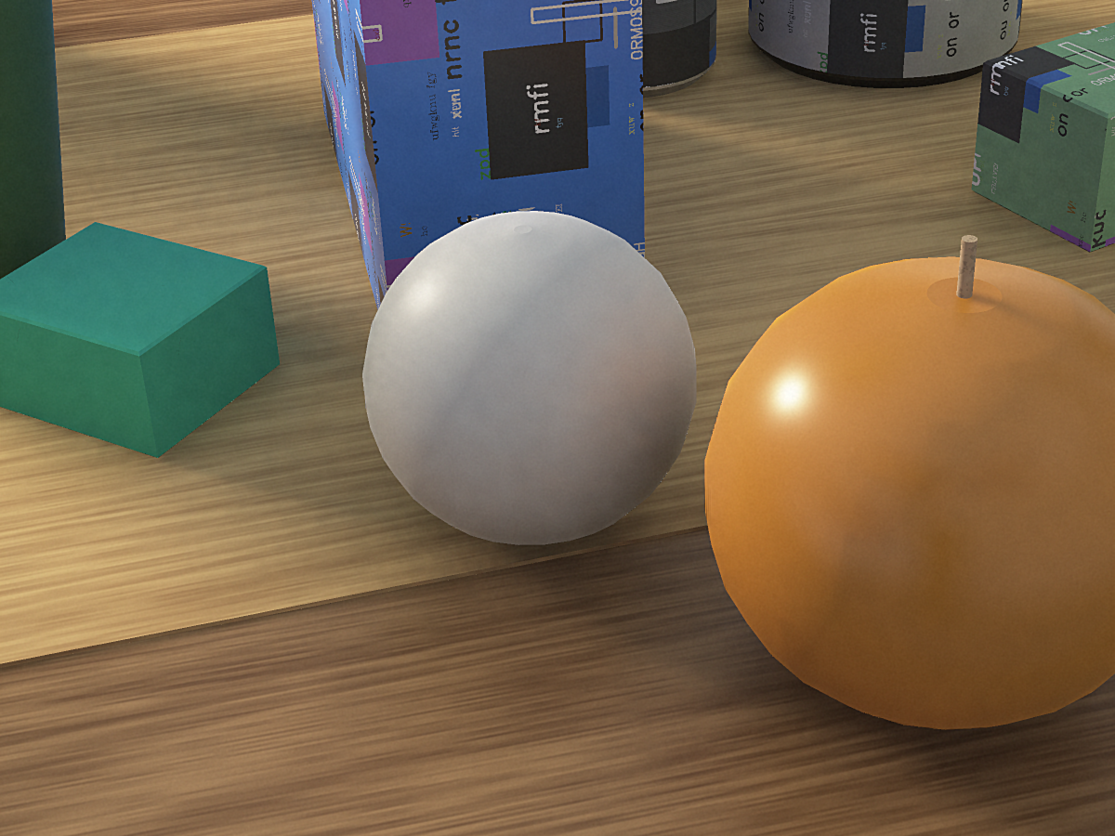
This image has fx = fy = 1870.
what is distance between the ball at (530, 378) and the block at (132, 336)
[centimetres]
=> 10.8 centimeters.
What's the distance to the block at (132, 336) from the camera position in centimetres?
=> 40.0 centimeters.
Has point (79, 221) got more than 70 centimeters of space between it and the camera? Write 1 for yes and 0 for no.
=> 0
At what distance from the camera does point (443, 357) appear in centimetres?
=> 34.0 centimeters.
